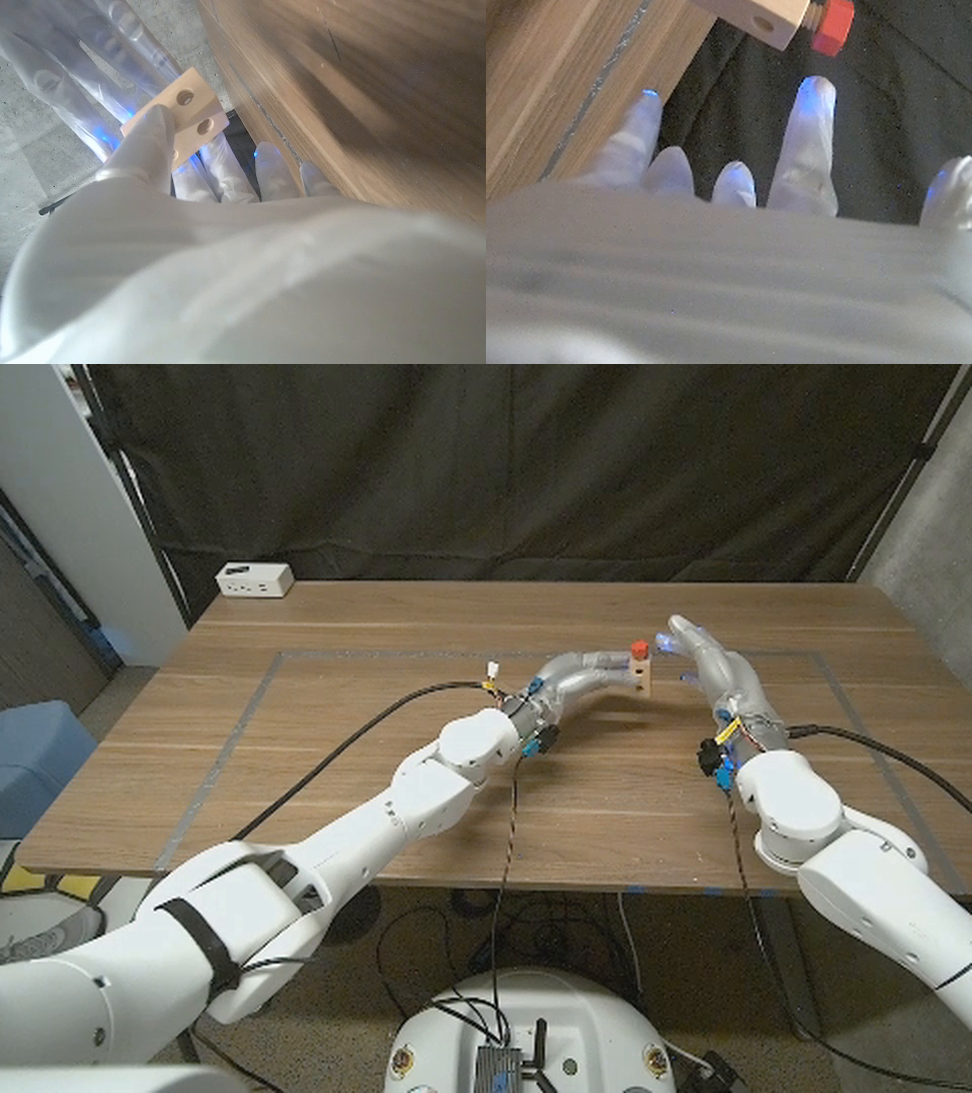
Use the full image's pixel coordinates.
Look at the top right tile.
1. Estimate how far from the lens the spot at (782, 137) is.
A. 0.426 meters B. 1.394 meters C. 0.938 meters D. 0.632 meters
D
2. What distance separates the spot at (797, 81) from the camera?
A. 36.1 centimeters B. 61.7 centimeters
B
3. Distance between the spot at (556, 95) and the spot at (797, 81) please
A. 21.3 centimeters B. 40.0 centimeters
B
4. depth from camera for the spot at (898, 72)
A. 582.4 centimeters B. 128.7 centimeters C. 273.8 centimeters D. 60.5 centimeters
D
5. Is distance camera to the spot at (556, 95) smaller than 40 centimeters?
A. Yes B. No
A
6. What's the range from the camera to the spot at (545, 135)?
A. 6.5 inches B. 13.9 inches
B
